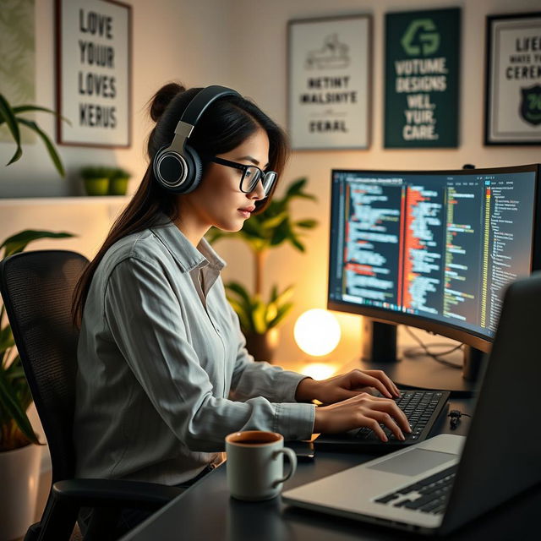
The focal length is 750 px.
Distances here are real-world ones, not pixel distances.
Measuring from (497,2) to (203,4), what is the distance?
1.43 m

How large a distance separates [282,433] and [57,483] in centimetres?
35

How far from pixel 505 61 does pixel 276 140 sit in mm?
2243

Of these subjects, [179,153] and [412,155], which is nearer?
[179,153]

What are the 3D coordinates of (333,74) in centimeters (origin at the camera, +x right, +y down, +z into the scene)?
(32, -99, 382)

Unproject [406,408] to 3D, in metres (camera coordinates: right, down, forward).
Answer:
(0.24, 0.24, 1.34)

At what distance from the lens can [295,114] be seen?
3910 millimetres

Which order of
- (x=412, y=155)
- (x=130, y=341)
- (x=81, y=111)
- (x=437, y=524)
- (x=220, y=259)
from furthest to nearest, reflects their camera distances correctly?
(x=412, y=155) > (x=81, y=111) > (x=220, y=259) > (x=130, y=341) > (x=437, y=524)

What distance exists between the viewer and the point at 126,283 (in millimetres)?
1249

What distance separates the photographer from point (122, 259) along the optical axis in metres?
1.26

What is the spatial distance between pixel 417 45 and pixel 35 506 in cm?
263

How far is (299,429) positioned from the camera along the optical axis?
1.19m

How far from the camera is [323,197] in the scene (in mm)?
3896

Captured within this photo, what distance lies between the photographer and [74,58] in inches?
115

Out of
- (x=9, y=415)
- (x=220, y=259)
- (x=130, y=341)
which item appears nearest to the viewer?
(x=130, y=341)

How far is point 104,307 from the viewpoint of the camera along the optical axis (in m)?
1.27

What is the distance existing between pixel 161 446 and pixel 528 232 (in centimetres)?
76

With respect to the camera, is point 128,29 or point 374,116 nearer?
point 128,29

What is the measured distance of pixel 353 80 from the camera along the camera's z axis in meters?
3.78

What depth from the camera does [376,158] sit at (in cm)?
379

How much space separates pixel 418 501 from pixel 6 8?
2.35 meters

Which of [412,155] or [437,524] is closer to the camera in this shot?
[437,524]

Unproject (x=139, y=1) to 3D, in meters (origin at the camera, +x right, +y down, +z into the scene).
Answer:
(-0.58, -1.19, 3.32)
